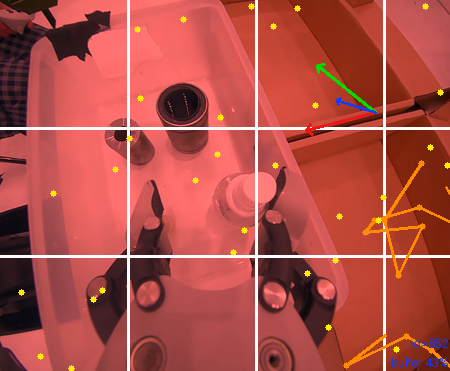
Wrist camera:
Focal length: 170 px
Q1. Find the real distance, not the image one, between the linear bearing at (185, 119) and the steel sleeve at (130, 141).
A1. 63 millimetres

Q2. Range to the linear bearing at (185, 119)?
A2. 163 millimetres

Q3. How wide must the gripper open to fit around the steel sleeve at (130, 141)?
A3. 37 millimetres

